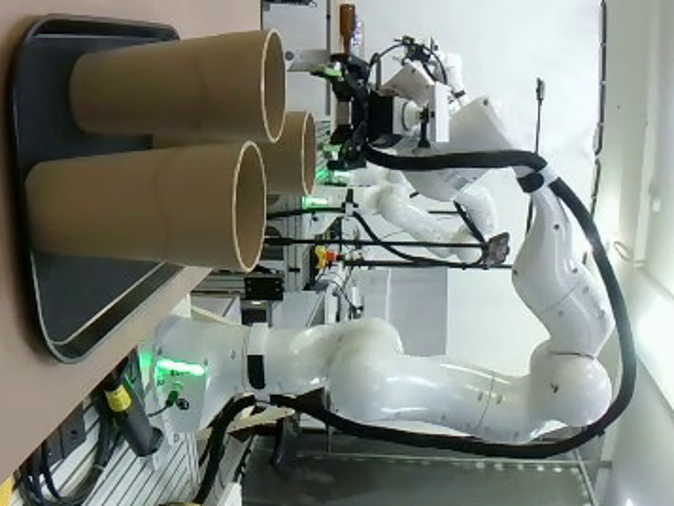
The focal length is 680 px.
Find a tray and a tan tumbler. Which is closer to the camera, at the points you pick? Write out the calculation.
Tray: at (80, 297), depth ≈ 54.6 cm
Tan tumbler: at (180, 204), depth ≈ 40.0 cm
Compare the depths: 40.0 < 54.6
Closer: tan tumbler
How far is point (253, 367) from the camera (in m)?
1.031
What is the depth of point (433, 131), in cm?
90.7
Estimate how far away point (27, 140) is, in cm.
42.3
